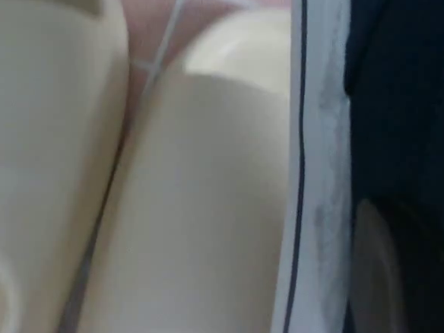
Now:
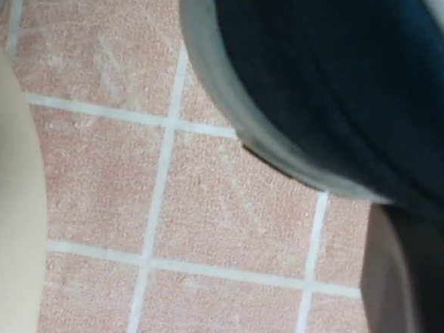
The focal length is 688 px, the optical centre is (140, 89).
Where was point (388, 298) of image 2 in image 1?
on the gripper
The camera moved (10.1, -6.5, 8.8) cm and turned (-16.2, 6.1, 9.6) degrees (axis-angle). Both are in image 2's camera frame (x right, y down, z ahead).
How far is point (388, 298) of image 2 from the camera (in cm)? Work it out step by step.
Match in image 1: it moves with the camera, so can't triangulate
Estimated depth: about 8.9 cm
